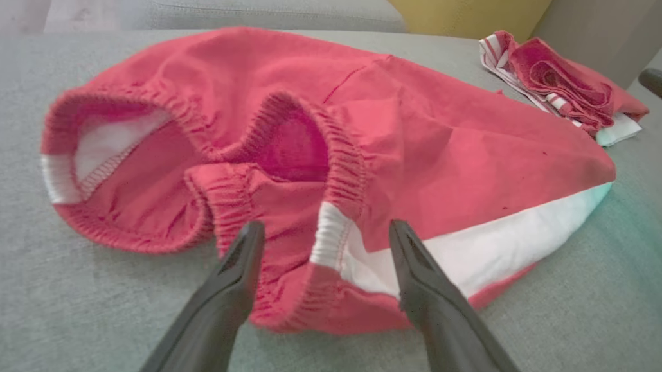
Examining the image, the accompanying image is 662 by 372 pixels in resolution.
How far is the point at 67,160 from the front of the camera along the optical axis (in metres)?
0.120

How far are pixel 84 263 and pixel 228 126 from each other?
0.270 feet

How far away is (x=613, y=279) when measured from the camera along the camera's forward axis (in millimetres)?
201

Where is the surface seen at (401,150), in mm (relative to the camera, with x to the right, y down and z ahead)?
(30, -15, 138)

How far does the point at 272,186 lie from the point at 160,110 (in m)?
0.063

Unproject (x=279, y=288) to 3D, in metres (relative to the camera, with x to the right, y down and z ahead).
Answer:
(-0.019, 0.039, 0.117)

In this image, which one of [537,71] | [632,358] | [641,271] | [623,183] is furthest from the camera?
[537,71]

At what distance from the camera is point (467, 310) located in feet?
0.234

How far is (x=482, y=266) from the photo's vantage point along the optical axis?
6.18 inches

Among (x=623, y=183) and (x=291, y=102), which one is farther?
(x=623, y=183)

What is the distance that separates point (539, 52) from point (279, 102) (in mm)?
348

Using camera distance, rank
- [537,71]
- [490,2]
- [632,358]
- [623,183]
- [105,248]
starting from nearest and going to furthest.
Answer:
[105,248]
[632,358]
[623,183]
[537,71]
[490,2]

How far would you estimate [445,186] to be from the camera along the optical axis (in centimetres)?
18.7

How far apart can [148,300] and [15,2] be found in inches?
65.78

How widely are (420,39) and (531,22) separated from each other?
20.33 inches

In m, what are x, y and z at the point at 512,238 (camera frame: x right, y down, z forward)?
(0.102, 0.029, 0.175)

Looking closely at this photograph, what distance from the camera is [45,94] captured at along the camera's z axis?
0.191m

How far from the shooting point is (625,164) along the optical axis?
1.049 feet

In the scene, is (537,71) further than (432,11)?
No

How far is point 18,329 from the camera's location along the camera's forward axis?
10.1cm

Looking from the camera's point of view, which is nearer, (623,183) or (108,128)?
(108,128)

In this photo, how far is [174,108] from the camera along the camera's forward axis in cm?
12.2

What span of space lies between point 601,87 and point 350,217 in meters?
0.362
